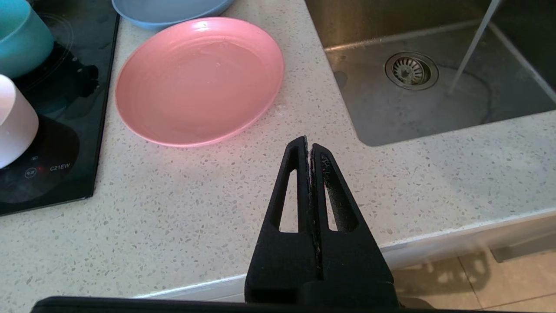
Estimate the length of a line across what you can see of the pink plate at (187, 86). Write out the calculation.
Real size ≈ 19.9 cm
Edge pixels: (119, 114), (280, 50)
Size in pixels = √((280 − 119)² + (114 − 50)²) = 173 px
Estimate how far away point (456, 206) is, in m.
0.258
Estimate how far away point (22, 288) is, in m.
0.257
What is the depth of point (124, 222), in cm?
27.8
